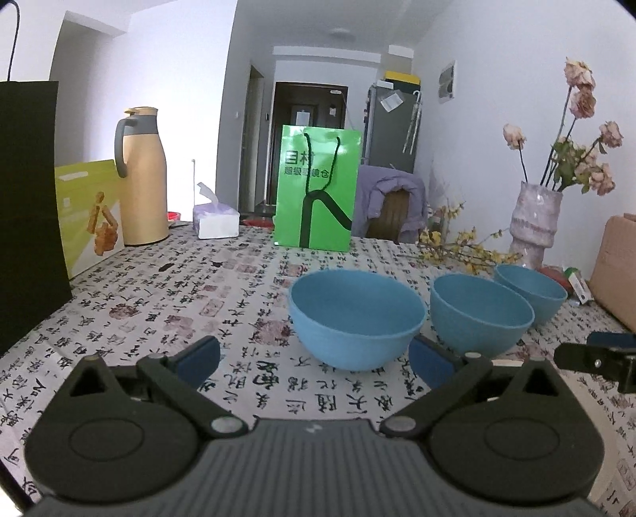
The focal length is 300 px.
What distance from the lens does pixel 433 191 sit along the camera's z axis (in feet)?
8.12

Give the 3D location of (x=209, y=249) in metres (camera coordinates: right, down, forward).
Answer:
(-0.237, -0.036, 0.643)

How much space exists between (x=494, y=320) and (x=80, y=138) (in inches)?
169.97

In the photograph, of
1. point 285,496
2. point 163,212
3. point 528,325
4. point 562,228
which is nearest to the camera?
point 285,496

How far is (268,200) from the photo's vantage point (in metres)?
5.05

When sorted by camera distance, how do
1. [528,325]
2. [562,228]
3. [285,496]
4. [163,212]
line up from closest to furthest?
[285,496] → [528,325] → [163,212] → [562,228]

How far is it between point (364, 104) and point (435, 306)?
199.92 inches

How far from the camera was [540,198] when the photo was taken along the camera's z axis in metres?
0.59

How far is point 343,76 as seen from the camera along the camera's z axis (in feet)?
14.35

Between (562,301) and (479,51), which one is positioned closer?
(562,301)

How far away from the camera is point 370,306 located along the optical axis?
1.278 feet

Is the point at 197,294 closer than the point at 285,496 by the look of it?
No

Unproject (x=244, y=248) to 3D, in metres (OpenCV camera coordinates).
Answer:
(-0.161, -0.038, 0.666)

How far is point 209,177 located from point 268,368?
9.590 feet

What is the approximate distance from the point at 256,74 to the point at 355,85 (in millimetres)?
1795

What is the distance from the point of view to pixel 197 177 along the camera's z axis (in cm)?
285.0

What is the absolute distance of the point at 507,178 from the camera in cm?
134.0

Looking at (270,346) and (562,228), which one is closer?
(270,346)

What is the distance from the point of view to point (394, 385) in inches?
11.79

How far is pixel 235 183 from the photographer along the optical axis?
356.0cm

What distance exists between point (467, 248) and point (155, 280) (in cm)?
71.2

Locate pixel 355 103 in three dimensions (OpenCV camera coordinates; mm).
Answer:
(705, -2768, 4543)

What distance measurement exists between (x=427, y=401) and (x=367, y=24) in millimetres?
4328
